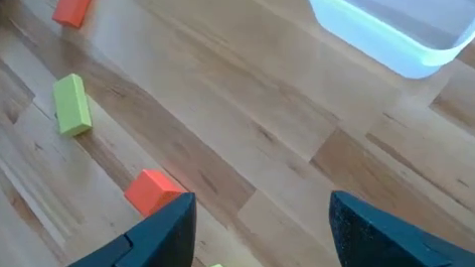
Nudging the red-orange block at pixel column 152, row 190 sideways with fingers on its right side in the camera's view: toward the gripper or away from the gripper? away from the gripper
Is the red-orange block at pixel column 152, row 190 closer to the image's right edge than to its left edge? no
